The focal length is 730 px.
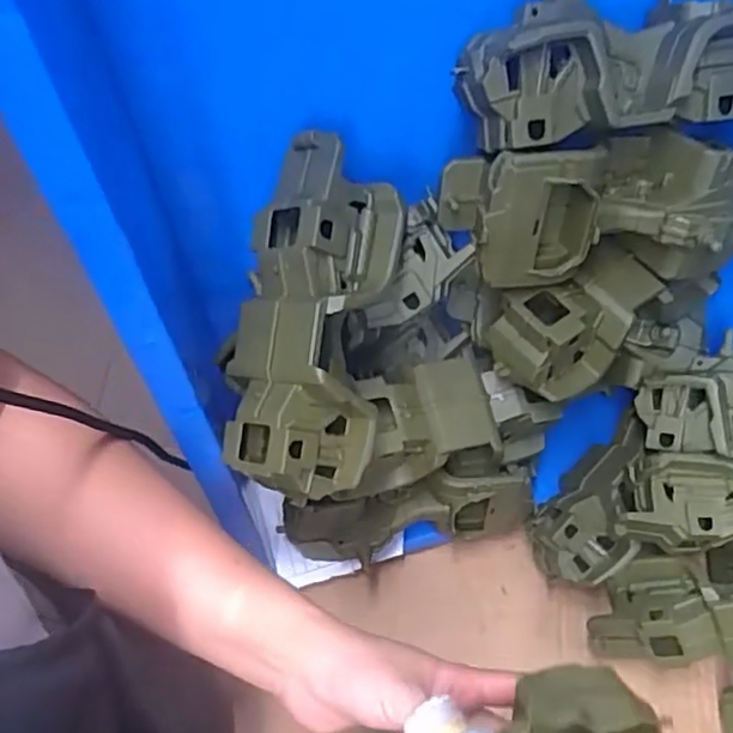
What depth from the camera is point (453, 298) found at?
554 millimetres

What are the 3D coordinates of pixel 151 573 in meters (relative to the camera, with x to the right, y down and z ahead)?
(-0.100, 0.101, 0.346)

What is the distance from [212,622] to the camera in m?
0.345

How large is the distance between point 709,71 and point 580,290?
5.23 inches

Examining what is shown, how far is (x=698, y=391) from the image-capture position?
17.77 inches

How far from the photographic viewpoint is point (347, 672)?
0.325 metres

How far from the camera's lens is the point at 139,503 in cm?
35.7

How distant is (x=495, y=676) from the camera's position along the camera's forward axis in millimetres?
340

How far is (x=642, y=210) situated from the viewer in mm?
416

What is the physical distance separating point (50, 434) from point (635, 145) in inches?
14.09

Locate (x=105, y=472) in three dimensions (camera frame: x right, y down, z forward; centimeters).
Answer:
(-12.3, 5.5, 36.2)

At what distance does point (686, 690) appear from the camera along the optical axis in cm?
50.3

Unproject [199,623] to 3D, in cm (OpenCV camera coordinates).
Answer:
(-7.9, 12.7, 34.6)

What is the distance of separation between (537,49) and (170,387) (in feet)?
0.774

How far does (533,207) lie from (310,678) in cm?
26.7

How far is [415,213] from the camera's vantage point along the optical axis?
0.428 meters

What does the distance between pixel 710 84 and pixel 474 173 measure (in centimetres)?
13.3
